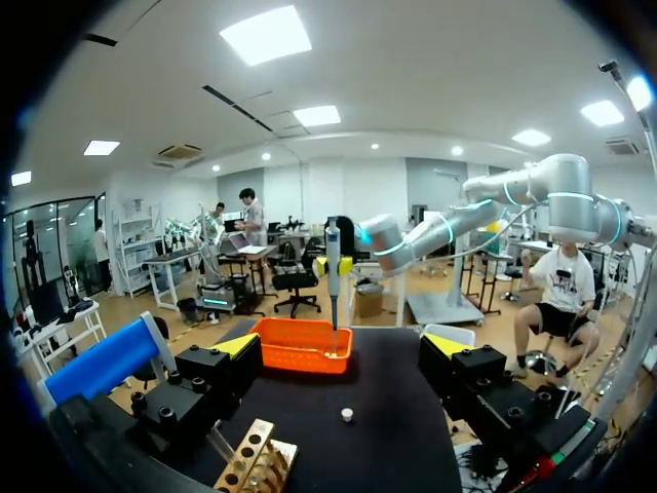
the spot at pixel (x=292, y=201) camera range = 214 in
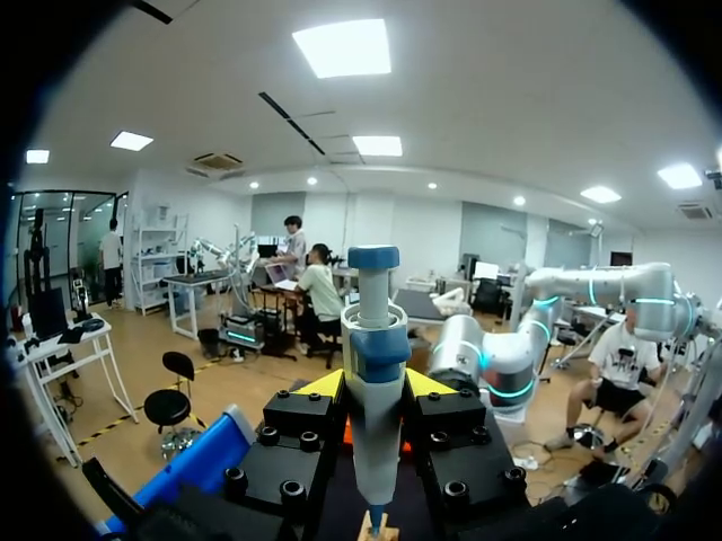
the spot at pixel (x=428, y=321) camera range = 69 in
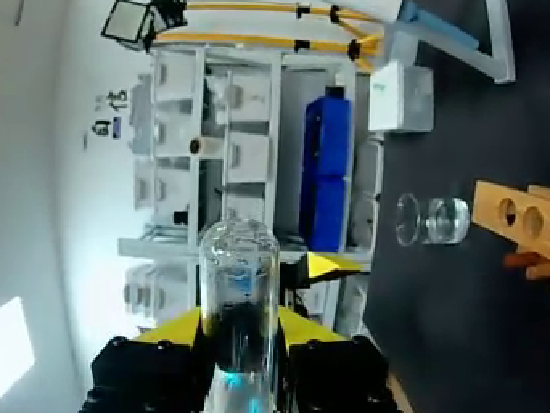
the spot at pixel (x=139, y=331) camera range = 100 in
